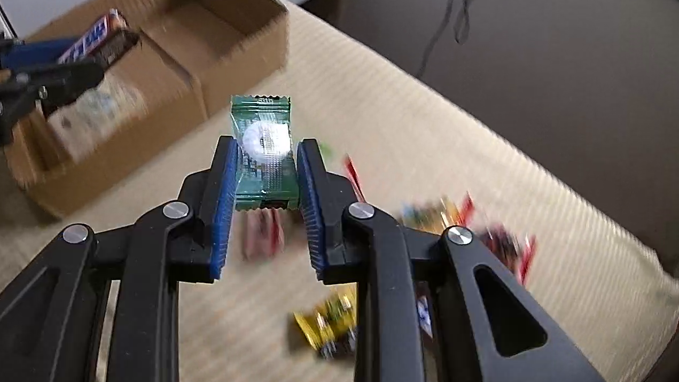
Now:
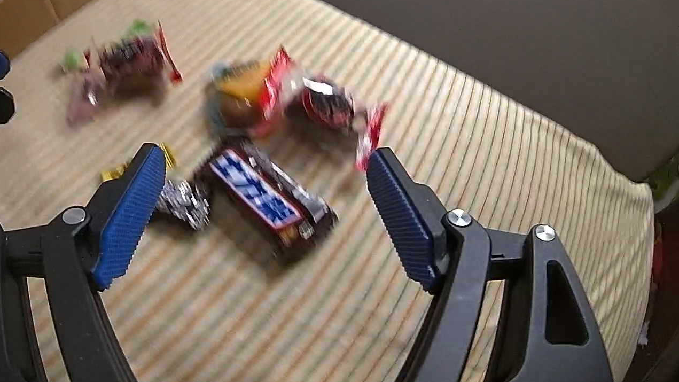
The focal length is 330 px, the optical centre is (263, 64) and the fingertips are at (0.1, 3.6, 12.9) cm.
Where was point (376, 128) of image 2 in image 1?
[529, 265]
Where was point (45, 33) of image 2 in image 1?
[190, 131]
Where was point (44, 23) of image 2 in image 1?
[192, 123]
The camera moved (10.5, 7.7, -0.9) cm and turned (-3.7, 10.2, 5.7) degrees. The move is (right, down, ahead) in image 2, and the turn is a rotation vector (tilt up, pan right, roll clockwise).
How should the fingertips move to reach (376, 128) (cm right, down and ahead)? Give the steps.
Same point in image 1: (529, 265)
Lens distortion: too large to triangulate
Depth ≈ 19.4 cm
Right of the camera ≈ 7.0 cm
Down from the camera ≈ 4.0 cm
From the fingertips = (right, down, depth) - fingertips = (7.0, 4.0, 19.4) - (0.1, 3.6, 12.9) = (6.9, 0.4, 6.5) cm
Between the fingers? no
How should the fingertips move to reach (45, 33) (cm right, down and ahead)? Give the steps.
Same point in image 1: (190, 131)
Lens distortion: too large to triangulate
Depth ≈ 26.2 cm
Right of the camera ≈ -20.7 cm
Down from the camera ≈ -2.9 cm
From the fingertips = (right, down, depth) - fingertips = (-20.7, -2.9, 26.2) - (0.1, 3.6, 12.9) = (-20.8, -6.5, 13.3) cm
Between the fingers? no
